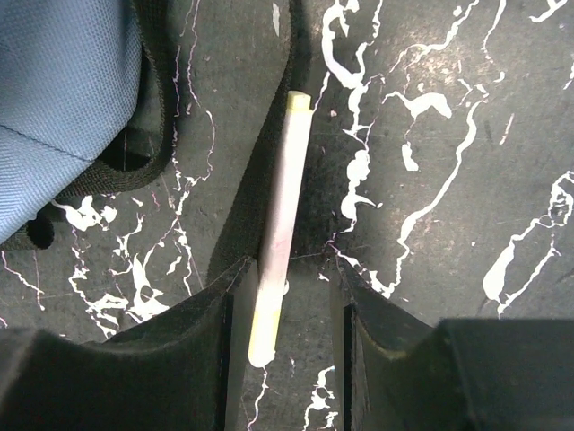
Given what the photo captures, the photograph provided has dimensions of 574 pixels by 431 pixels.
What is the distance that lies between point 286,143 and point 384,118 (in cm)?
3.7

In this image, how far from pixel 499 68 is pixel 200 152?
115mm

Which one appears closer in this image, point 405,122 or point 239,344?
point 239,344

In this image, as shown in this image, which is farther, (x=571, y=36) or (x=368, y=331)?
(x=571, y=36)

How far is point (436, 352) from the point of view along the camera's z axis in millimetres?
39

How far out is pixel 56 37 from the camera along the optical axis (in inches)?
4.17

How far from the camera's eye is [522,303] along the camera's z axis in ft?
0.529

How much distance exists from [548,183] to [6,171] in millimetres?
189

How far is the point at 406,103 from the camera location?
14.0cm

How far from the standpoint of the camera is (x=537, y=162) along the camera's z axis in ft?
0.459

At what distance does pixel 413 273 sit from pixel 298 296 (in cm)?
5.2

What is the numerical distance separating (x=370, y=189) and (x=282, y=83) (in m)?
0.053

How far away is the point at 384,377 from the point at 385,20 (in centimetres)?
12.2

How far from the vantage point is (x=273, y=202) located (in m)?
0.153

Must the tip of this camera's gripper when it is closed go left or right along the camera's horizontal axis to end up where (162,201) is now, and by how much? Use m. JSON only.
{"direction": "left", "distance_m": 0.054}

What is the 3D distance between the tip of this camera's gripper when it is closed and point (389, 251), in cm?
4.4

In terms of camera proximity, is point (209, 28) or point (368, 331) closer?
point (368, 331)

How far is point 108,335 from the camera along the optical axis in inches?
7.95

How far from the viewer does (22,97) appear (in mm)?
115

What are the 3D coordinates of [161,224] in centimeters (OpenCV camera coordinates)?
(-5.4, 0.4, 17.4)

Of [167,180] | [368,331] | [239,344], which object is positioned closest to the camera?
[368,331]

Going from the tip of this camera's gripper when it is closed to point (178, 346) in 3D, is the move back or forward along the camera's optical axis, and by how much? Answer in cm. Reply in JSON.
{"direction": "back", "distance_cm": 8.3}

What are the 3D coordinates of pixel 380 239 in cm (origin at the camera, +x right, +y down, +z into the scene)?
(3.9, 1.0, 16.1)

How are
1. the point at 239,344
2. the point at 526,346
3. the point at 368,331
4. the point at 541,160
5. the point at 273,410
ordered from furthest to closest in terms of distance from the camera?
the point at 273,410, the point at 541,160, the point at 239,344, the point at 368,331, the point at 526,346

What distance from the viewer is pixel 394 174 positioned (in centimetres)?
15.0

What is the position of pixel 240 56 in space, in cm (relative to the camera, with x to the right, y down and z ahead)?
(-1.7, -5.8, 14.3)

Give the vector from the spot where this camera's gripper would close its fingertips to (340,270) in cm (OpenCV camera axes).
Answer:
(1.5, -0.2, -3.0)
